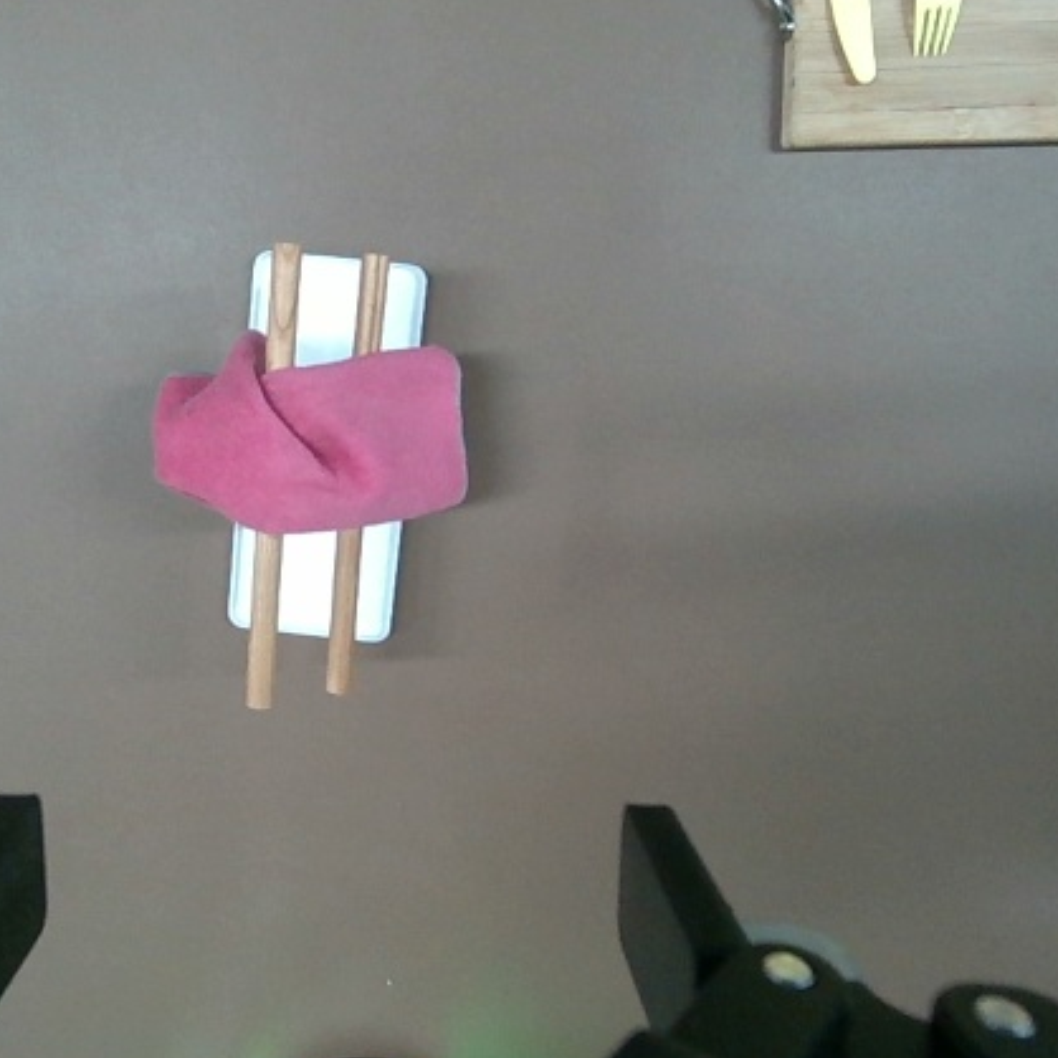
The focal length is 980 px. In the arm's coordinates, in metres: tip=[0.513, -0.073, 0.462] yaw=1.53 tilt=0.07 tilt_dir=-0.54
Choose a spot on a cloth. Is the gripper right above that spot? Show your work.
Cloth: at (317, 441)
Where the gripper would land: (396, 513)
Gap right in the picture ≈ -0.038 m
Gap up in the picture ≈ 0.038 m
Picture right, in the arm's axes = (cos(yaw), sin(yaw)) = (cos(1.53), sin(1.53)) = (0.041, 0.999)
Picture up, in the arm's axes = (-sin(yaw), cos(yaw)) = (-0.999, 0.041)
Move = gap right × picture right + gap up × picture up = -0.038 × (0.041, 0.999) + 0.038 × (-0.999, 0.041) = (-0.040, -0.036) m
Target = tip + move = (0.513, -0.073) + (-0.040, -0.036) = (0.473, -0.109) m
Length of the move = √((-0.040)² + (-0.036)²) = 0.054 m
Lined up (within 0.02 m)? 0.054 ≥ 0.02, so no
